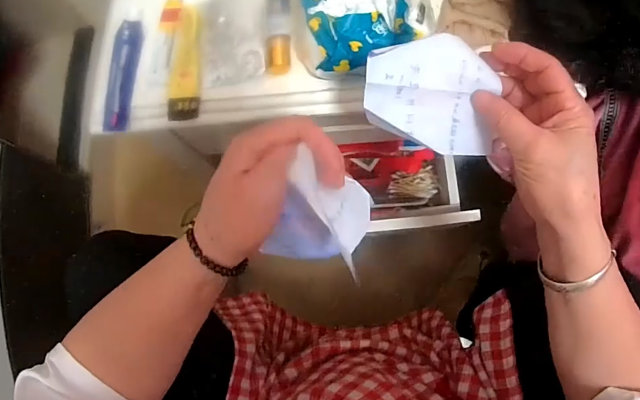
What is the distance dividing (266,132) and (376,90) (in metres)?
0.077

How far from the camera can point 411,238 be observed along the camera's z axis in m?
1.024

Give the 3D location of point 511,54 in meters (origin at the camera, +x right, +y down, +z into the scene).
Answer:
(0.127, -0.095, 0.241)

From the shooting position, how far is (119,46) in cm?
33.0

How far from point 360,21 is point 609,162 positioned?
31.1cm

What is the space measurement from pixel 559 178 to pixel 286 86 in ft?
0.718

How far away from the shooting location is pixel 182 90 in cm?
32.5

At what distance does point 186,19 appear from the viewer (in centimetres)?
33.8

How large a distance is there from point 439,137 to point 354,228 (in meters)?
0.087

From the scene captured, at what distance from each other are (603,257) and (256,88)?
299mm

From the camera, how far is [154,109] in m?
0.341

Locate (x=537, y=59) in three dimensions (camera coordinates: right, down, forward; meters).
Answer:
(0.144, -0.091, 0.236)

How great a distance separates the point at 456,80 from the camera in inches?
10.03

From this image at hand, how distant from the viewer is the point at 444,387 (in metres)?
0.413

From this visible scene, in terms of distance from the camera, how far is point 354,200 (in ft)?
0.978

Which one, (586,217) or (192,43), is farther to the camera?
(192,43)

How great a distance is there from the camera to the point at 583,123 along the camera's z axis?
221 mm

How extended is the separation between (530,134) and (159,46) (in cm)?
31.2

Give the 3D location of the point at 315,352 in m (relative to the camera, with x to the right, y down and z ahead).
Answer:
(-0.010, 0.180, 0.463)
